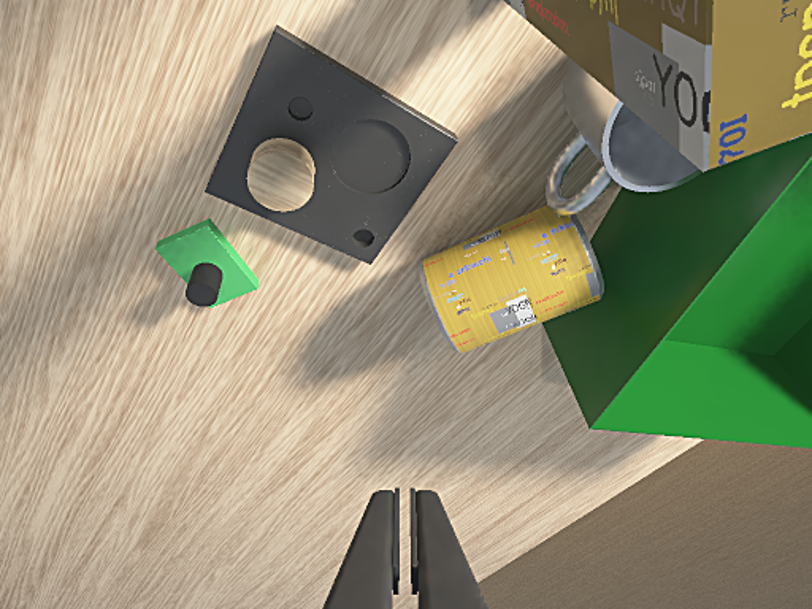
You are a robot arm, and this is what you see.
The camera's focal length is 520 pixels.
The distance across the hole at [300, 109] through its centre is 14 millimetres.
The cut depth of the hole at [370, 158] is 3 millimetres.
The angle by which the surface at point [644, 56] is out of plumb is 0 deg.
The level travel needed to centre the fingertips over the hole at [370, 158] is 10 millimetres.
